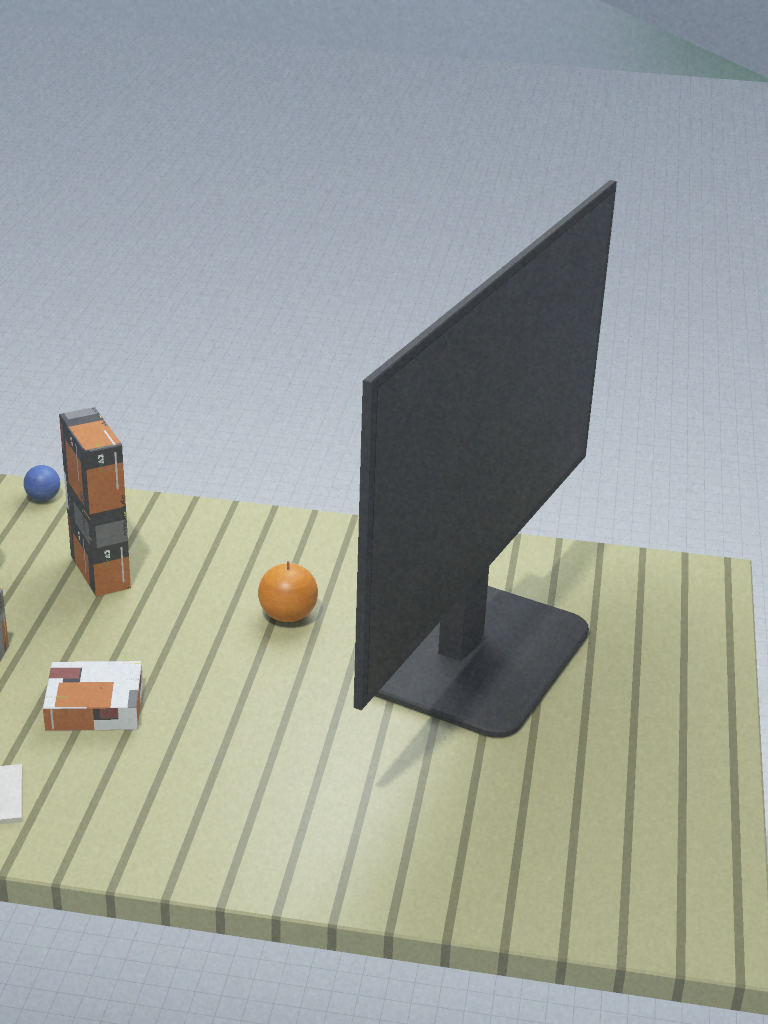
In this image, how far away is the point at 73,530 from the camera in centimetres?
172.2

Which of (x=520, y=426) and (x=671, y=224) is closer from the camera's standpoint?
(x=520, y=426)

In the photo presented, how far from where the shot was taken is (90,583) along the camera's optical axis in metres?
1.705

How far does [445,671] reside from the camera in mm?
1591

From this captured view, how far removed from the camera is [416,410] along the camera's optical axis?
130.2 centimetres

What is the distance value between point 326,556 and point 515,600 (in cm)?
22.1

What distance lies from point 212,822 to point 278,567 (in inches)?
12.89

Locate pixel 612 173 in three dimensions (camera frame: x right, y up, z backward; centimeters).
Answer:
(69.5, 103.0, -490.7)

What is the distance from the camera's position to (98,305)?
3.982m

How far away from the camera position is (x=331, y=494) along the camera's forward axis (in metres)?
3.253

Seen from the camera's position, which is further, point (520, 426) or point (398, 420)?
point (520, 426)

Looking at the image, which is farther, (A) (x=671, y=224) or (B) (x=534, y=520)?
(A) (x=671, y=224)

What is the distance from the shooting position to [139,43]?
19.437 ft

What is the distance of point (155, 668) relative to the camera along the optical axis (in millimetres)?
1596

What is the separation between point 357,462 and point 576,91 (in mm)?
2711

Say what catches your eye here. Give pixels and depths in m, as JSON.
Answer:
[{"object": "box", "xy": [95, 500], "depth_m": 1.637}, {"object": "monitor", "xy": [477, 482], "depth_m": 1.476}]

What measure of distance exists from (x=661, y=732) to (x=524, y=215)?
3231mm

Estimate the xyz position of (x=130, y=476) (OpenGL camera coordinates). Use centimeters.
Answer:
(-51.7, 7.2, -328.8)
